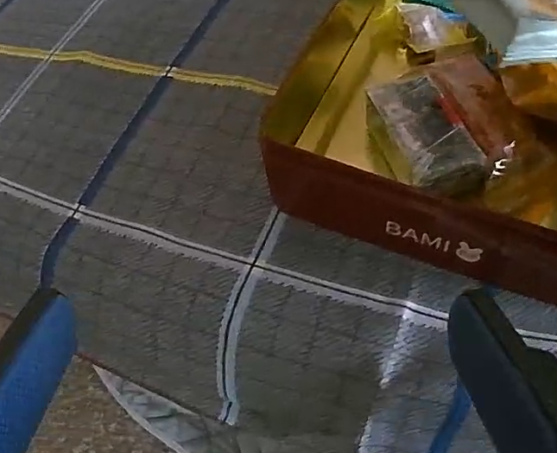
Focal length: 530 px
Prompt: Compute the depth of the spot at (x=134, y=276) in camera coordinates.
Response: Close to 0.250m.

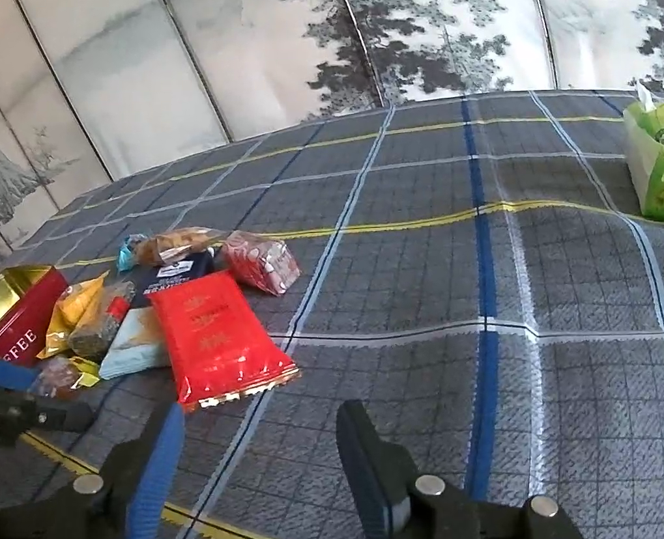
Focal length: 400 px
Prompt: Compute the depth of the spot at (x=186, y=393) in camera coordinates.
Response: Close to 0.178m.

